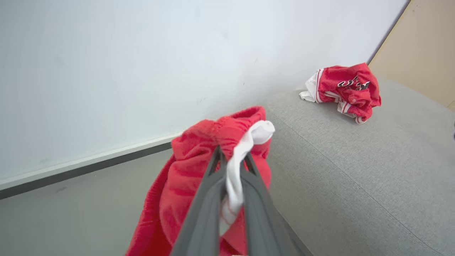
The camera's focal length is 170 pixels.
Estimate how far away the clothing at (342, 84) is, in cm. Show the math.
Real span ≈ 19.7 cm
Edge pixels: (315, 73), (381, 101)
Span in the image = √((381 - 315)² + (101 - 73)²) = 72 px
Depth = focal length × real span / span in the image = 170 × 19.7 / 72 = 46.5 cm
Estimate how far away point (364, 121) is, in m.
0.43
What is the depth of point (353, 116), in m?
0.46
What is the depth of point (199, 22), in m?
0.48
